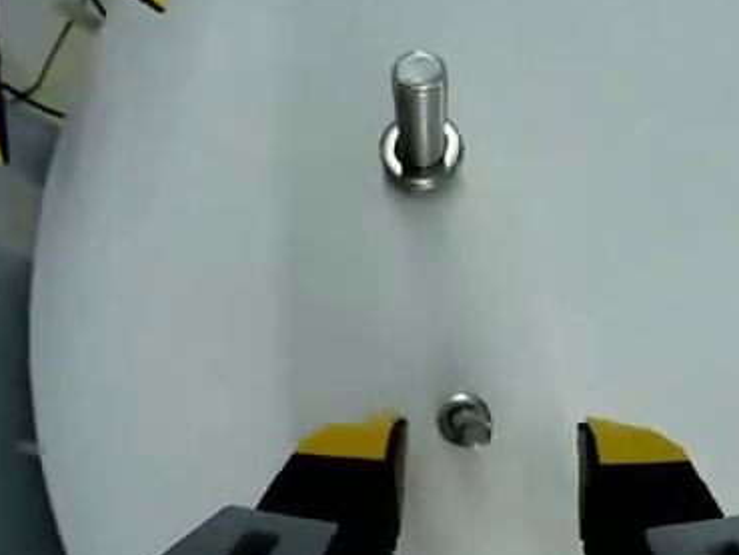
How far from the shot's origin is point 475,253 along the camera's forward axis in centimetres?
17.8

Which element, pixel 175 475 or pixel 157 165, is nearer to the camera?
pixel 175 475

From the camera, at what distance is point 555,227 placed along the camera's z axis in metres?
0.175

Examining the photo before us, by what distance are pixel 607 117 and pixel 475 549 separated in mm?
219

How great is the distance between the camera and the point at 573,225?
0.569 feet

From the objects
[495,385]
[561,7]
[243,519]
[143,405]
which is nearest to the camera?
[243,519]

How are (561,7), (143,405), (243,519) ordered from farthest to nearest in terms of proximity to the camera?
(561,7), (143,405), (243,519)

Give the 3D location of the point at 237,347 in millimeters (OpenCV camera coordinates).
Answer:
(-60, 32, 184)

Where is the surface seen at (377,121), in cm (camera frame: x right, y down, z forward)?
(0.2, -7.7, 20.3)

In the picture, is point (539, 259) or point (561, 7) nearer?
point (539, 259)

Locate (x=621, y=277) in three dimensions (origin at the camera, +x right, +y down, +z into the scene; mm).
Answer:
(110, 2, 164)

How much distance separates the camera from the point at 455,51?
20.9 cm

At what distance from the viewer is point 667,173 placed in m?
0.172

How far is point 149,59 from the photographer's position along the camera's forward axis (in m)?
0.250

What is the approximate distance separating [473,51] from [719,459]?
25.0 centimetres

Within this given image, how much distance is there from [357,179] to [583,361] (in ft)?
0.426

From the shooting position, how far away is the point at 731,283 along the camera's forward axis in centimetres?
15.2

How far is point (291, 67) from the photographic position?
22.3cm

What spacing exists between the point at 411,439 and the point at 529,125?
0.157 metres

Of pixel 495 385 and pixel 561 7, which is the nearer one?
pixel 495 385

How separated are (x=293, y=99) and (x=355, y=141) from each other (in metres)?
0.048

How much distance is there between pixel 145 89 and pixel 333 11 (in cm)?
13.7

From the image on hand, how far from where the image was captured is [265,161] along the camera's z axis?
207 mm
